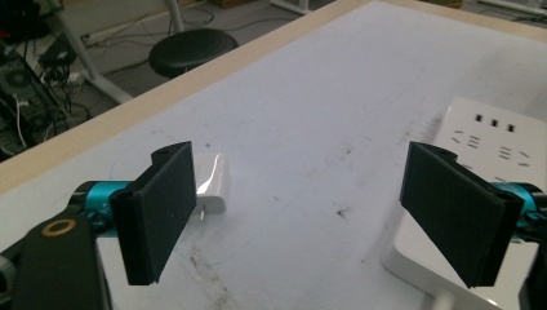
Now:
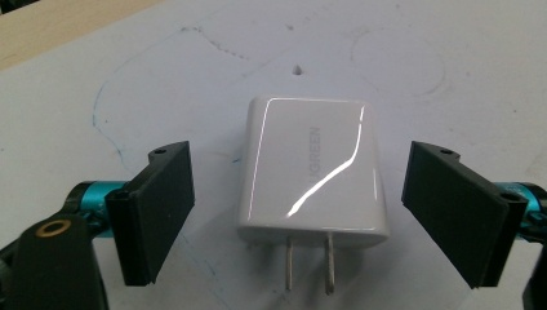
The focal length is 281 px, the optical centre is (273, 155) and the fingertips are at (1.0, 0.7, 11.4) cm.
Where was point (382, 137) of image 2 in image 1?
[242, 170]
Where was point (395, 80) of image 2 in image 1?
[253, 144]
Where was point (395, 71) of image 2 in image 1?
[254, 140]
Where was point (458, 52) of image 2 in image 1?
[287, 127]
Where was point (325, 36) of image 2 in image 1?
[223, 128]
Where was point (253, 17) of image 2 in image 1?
[188, 122]
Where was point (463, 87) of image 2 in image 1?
[286, 143]
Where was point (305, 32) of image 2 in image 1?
[213, 127]
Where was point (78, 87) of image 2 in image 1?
[102, 164]
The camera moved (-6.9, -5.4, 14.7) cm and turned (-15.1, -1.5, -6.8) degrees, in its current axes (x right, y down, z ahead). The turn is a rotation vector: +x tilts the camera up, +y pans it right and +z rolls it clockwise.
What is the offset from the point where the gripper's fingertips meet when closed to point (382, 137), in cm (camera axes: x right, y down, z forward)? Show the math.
Match in image 1: (242, 170)
Lens distortion: small
Corrected for the turn = (242, 170) rotated by (15.1, 1.5, 6.8) degrees = (252, 92)
Parallax in x = 252 - 382 = -130 px
Pixels from centre = 252 - 273 = -21 px
Depth = (focal length · move right - pixels from centre · move ahead) / parallax = (281 · (-6.9) - (-21) · 14.7) / (-130) = (-1938.9 - (-308.7)) / (-130) = -1630.2 / (-130) = 12.5 cm
Right of the camera = (x - centre x) · depth / focal length = (382 - 273) · 12.5 / 281 = 4.8 cm
Down from the camera = (y - centre y) · depth / focal length = (137 - 155) · 12.5 / 281 = -0.8 cm
Offset = (right, down, depth) - fingertips = (4.8, -0.8, 12.5) - (1.0, 0.7, 11.4) = (3.8, -1.5, 1.1) cm
Would closing now pinch that exact spot? no
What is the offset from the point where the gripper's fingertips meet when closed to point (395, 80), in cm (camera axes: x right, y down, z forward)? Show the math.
Match in image 1: (253, 144)
Lens distortion: small
Corrected for the turn = (253, 144) rotated by (15.1, 1.5, 6.8) degrees = (266, 65)
Parallax in x = 266 - 395 = -129 px
Pixels from centre = 266 - 273 = -7 px
Depth = (focal length · move right - pixels from centre · move ahead) / parallax = (281 · (-6.9) - (-7) · 14.7) / (-129) = (-1938.9 - (-102.9)) / (-129) = -1836 / (-129) = 14.2 cm
Right of the camera = (x - centre x) · depth / focal length = (395 - 273) · 14.2 / 281 = 6.2 cm
Down from the camera = (y - centre y) · depth / focal length = (80 - 155) · 14.2 / 281 = -3.8 cm
Offset = (right, down, depth) - fingertips = (6.2, -3.8, 14.2) - (1.0, 0.7, 11.4) = (5.2, -4.5, 2.8) cm
Would closing now pinch that exact spot? no
